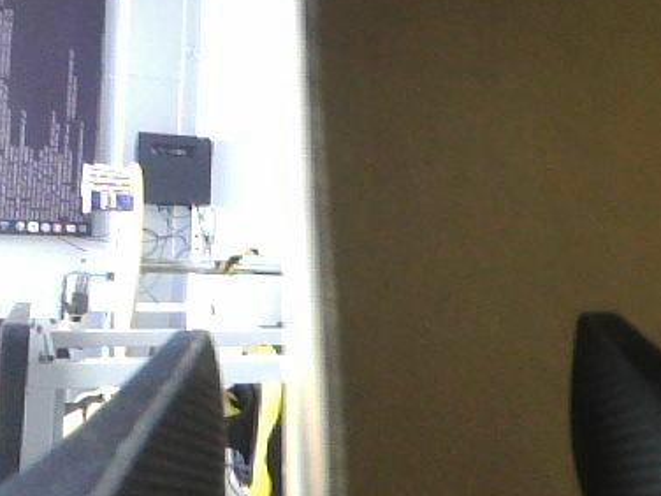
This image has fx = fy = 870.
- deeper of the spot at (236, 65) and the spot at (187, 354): the spot at (236, 65)
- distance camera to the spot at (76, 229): 3.57 metres
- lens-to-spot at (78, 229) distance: 3.57 metres
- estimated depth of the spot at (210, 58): 3.63 metres
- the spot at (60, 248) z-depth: 3.61 metres
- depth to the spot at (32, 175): 3.53 metres
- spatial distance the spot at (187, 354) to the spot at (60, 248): 3.66 metres
